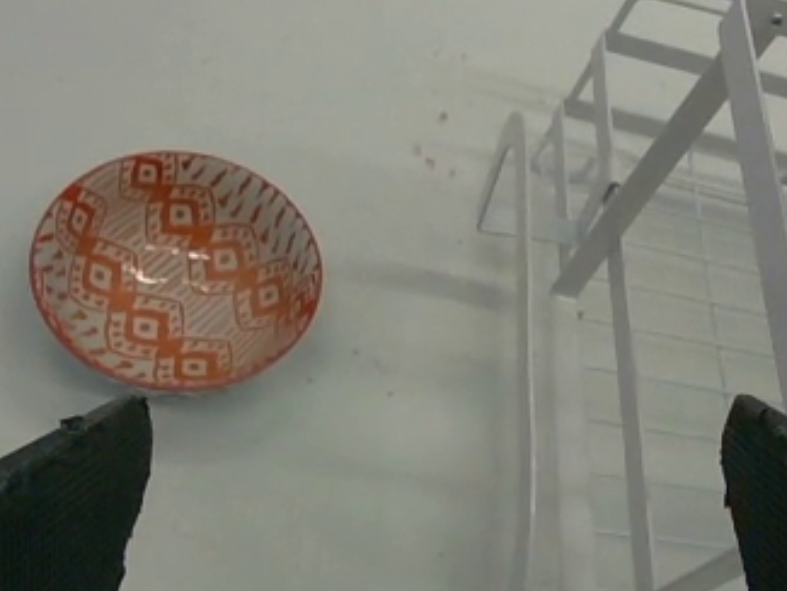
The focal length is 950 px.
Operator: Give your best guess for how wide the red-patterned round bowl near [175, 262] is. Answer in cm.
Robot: 11.8 centimeters or so.
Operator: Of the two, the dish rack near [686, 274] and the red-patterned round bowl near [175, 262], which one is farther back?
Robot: The dish rack is further away.
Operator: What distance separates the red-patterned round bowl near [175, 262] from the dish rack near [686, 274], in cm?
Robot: 28.6 centimeters or so.
